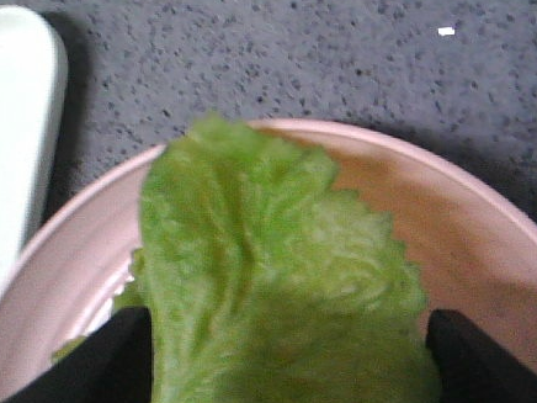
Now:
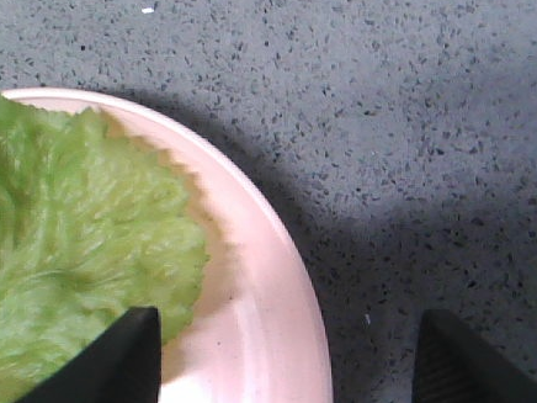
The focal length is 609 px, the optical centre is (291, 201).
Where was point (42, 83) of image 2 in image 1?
[306, 110]
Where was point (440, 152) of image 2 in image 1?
out of view
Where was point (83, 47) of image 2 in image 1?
[359, 72]
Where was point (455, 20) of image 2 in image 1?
out of view
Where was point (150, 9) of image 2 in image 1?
[450, 29]
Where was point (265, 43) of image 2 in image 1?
out of view
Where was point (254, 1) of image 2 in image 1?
out of view
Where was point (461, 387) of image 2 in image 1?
on the gripper
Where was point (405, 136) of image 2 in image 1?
out of view
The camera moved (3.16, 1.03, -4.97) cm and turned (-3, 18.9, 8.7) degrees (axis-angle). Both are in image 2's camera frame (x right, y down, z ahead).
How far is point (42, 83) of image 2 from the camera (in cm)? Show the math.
Match in image 1: (306, 110)
Lens distortion: small
With the camera's turn undone = (306, 110) rotated by (3, -18.9, -8.7) degrees = (81, 86)
Parallax in x = 81 - 42 = 39 px
Pixels from centre = 81 - 291 = -210 px
Depth = (focal length * move right - pixels from centre * move ahead) / parallax = (609 * 3.16 - (-210) * (-4.97)) / 39 = (1924.44 - 1043.7) / 39 = 880.74 / 39 = 22.6 cm
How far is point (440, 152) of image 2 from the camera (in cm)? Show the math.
Match in image 1: out of view, so can't triangulate
Depth: about 21.4 cm
